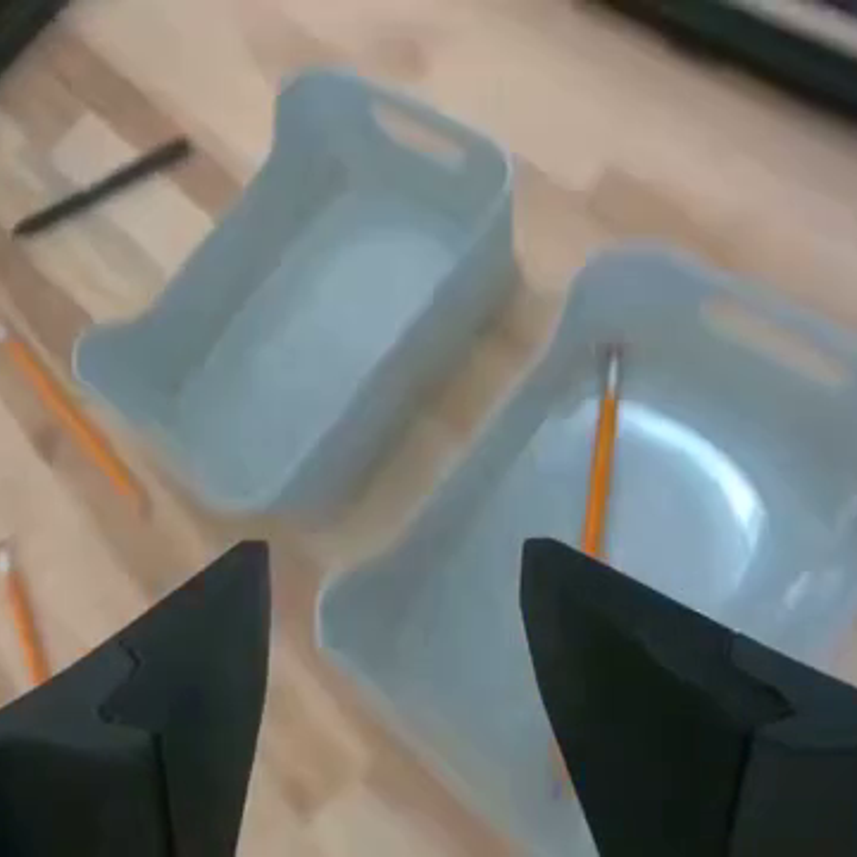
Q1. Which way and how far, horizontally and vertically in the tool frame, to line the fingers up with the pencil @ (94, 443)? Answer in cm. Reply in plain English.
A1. The in-plane displacement from the gripper axis to the pencil @ (94, 443) amounts to 14.3 cm to the left and 10.8 cm down.

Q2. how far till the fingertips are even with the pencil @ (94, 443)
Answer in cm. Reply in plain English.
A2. In the pointing direction, the distance still to close between the jaws and the pencil @ (94, 443) is 32.4 cm.

